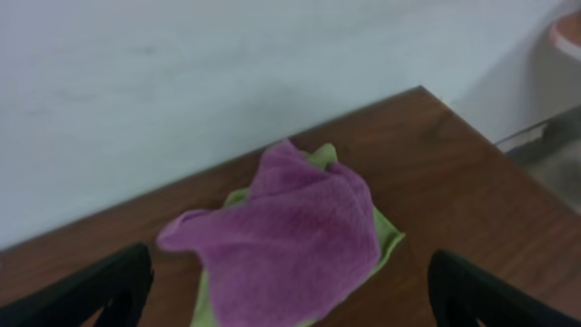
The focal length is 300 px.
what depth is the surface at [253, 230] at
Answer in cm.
29.2 centimeters.

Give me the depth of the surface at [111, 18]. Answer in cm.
25.3 centimeters.

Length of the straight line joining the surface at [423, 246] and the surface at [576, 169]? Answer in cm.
130.4 centimeters.

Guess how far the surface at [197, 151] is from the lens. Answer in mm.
385 millimeters.

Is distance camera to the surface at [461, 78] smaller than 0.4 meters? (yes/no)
No.

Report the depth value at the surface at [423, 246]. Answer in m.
0.324 meters.

